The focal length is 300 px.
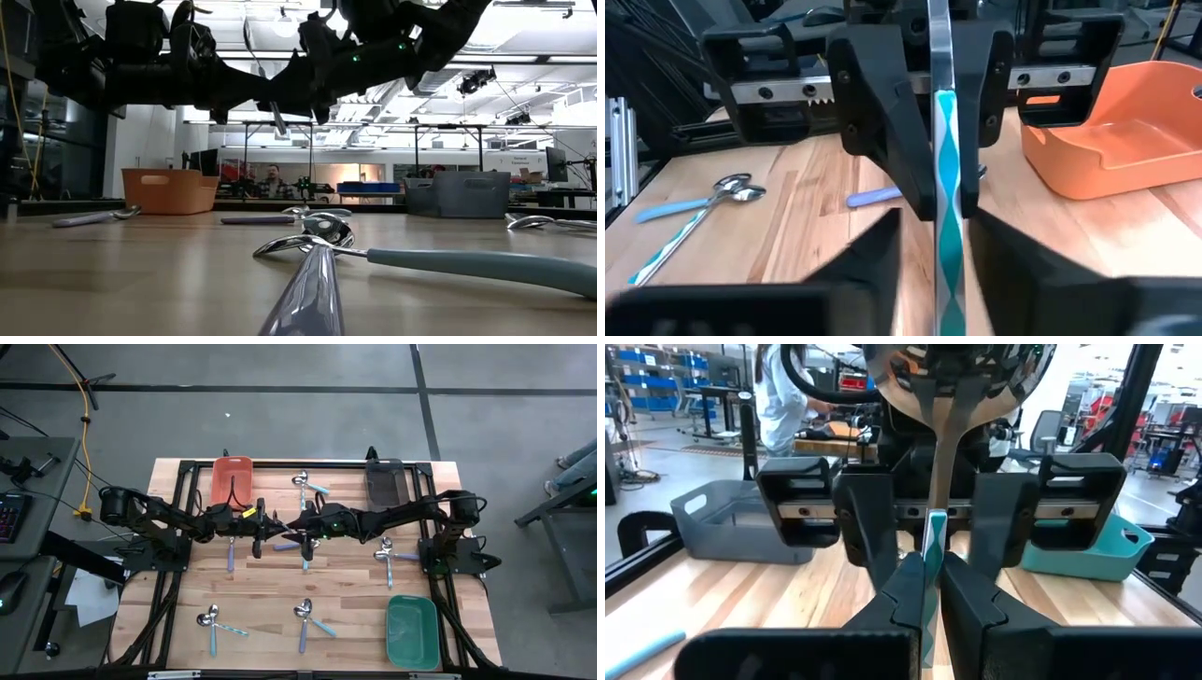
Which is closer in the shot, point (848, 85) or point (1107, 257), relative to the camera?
point (848, 85)

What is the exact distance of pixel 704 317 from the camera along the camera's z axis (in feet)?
0.117

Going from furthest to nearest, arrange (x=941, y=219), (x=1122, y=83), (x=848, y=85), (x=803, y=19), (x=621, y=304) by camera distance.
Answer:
(x=803, y=19), (x=1122, y=83), (x=848, y=85), (x=941, y=219), (x=621, y=304)

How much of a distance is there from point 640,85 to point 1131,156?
0.659 meters

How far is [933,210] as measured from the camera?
0.085 meters

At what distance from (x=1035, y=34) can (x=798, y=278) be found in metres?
0.272

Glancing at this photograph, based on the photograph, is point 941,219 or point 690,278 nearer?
point 941,219

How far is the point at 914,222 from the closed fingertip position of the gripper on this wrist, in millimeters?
213

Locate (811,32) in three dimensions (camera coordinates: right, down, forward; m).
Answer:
(-0.251, -0.350, 0.775)

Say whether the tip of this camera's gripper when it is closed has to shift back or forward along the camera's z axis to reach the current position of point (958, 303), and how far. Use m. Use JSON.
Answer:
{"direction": "back", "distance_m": 0.025}

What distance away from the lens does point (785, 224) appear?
339 mm

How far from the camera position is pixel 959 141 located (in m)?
0.094

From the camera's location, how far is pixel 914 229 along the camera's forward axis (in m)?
0.311

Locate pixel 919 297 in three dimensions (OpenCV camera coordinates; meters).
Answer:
(0.009, 0.108, 0.253)

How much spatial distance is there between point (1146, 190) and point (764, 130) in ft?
1.184

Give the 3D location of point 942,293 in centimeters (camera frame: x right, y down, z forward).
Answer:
(0.9, 3.5, 8.3)

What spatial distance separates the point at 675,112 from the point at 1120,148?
0.661m

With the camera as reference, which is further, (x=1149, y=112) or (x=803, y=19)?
(x=803, y=19)

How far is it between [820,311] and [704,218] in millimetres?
405

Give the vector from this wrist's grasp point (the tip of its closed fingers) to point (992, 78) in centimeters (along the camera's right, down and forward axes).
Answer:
(2.5, -5.7, 1.9)

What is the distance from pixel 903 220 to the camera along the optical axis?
321 mm

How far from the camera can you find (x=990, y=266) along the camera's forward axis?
8.2cm

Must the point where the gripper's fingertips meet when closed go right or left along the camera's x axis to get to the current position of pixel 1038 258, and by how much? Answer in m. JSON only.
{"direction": "right", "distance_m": 0.018}

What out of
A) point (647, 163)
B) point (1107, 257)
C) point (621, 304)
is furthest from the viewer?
point (647, 163)

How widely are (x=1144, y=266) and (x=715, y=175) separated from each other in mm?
513

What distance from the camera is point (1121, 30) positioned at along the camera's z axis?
131 mm

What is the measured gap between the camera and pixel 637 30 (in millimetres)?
374
